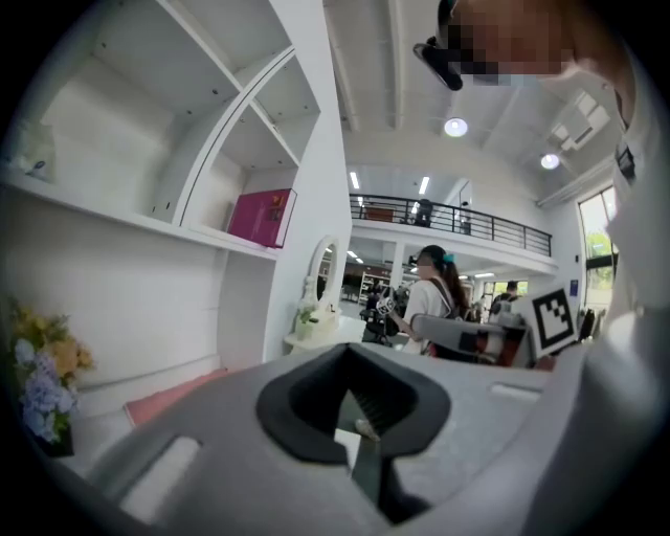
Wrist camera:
> distance from camera to the spot at (284, 136) (m)?
0.50 m
> distance camera the spot at (272, 343)
Measure in m.
0.87 m
> Need depth of the spot at (361, 400) from the camera. Measure in m.
0.09 m
